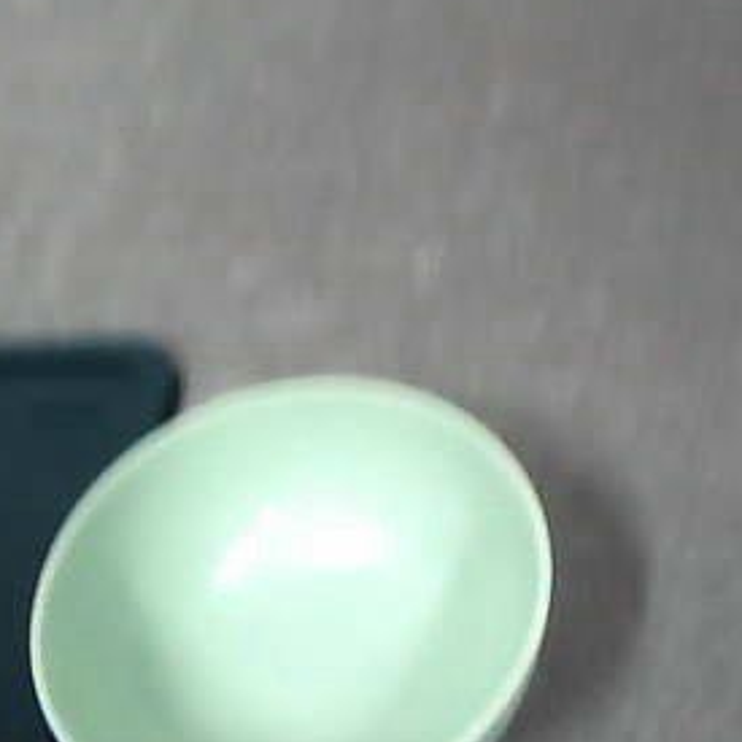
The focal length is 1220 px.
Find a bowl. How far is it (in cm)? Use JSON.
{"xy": [295, 592], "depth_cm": 38.1}
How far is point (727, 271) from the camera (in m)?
0.395
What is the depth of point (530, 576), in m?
0.302
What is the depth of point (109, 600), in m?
0.358
